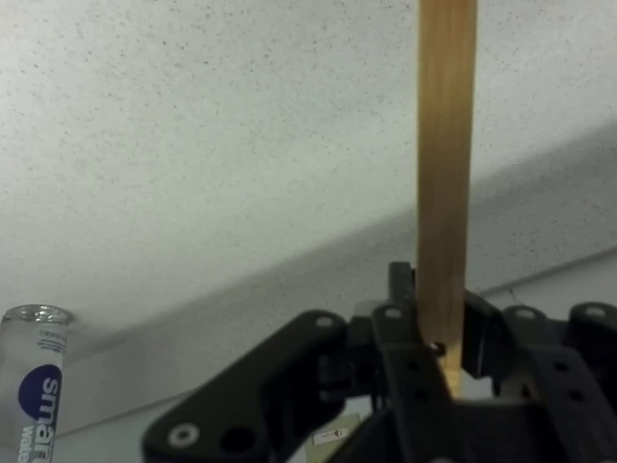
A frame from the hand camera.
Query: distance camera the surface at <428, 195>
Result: Roughly 12.0 cm from the viewpoint.
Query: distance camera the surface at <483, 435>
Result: Roughly 8.6 cm from the viewpoint.
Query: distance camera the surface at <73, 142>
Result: Roughly 36.9 cm from the viewpoint.
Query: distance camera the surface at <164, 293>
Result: Roughly 60.7 cm from the viewpoint.
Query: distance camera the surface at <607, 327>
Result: Roughly 11.4 cm from the viewpoint.
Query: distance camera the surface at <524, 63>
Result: Roughly 36.1 cm from the viewpoint.
